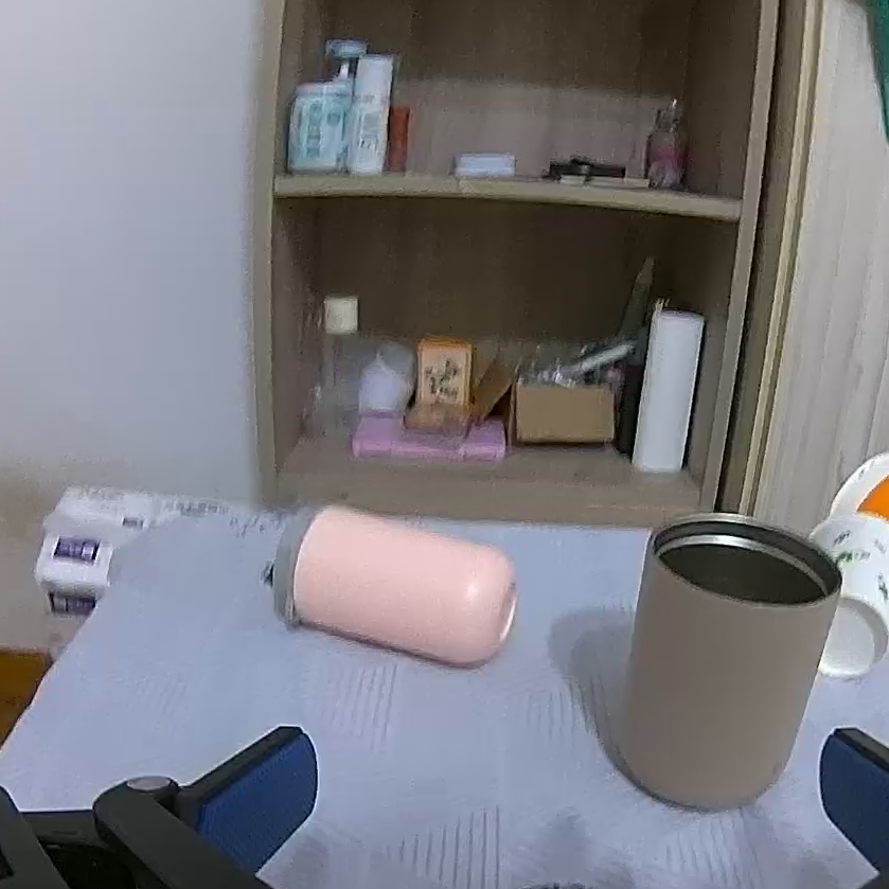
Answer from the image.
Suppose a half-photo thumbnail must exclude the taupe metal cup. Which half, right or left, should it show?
Left
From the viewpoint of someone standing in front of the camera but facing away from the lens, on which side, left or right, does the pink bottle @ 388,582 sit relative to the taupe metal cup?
Left
